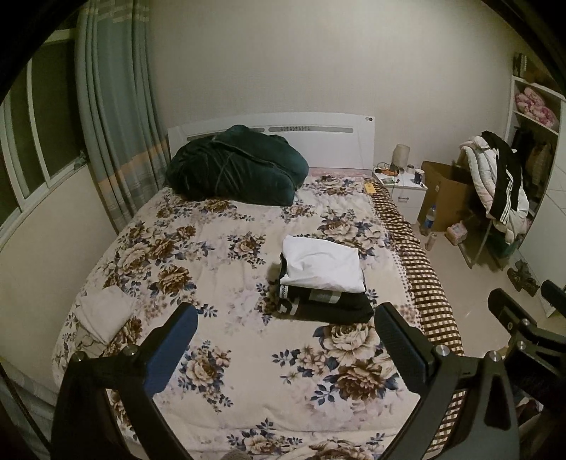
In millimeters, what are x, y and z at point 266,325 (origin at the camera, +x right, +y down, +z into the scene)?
(-58, 263, 645)

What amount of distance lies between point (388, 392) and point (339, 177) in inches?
51.14

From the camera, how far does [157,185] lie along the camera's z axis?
4.452 feet

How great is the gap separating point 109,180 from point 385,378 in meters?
1.52

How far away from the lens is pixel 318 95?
4.110 ft

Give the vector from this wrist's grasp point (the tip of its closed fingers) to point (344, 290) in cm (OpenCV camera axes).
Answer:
(16.5, 10.3, 45.2)

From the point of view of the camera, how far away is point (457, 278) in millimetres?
1262

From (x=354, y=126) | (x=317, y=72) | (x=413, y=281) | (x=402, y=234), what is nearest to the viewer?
(x=413, y=281)

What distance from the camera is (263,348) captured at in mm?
586

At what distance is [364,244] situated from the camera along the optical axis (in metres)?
0.90

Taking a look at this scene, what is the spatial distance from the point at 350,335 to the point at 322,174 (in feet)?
3.71

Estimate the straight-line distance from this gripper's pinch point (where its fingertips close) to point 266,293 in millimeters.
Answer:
629

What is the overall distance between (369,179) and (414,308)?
1016mm

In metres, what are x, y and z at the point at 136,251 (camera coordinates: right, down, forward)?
(-0.706, 0.050, 0.863)

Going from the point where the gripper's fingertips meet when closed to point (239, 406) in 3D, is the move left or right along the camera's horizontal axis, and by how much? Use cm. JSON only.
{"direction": "left", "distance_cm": 12.0}

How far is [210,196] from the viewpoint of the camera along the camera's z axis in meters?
1.20

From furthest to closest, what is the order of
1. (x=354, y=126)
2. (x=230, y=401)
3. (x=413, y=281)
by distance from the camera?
(x=354, y=126) → (x=413, y=281) → (x=230, y=401)

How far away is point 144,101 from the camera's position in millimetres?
1023

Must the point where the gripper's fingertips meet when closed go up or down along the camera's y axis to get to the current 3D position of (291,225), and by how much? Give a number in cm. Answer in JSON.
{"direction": "up", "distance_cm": 10.7}

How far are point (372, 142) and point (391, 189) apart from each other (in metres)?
0.39

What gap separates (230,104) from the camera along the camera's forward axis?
1286 millimetres

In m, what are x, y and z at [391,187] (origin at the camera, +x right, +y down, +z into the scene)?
(0.772, -0.390, 1.417)

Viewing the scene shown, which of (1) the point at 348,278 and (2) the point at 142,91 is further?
(2) the point at 142,91

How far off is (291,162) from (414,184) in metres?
0.97

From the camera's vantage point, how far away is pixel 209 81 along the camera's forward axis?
3.775 feet

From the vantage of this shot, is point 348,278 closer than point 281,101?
Yes
